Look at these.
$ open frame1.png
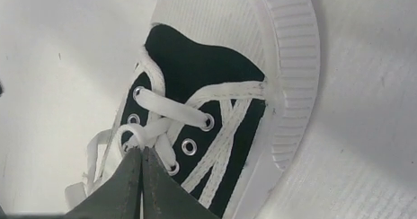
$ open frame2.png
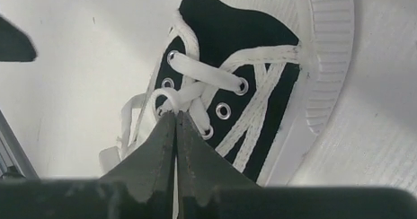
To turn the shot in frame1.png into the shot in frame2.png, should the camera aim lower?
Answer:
Yes
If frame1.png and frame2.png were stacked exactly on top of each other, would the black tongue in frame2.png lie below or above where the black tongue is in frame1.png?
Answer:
Above
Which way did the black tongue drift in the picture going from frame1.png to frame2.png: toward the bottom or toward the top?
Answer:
Toward the top
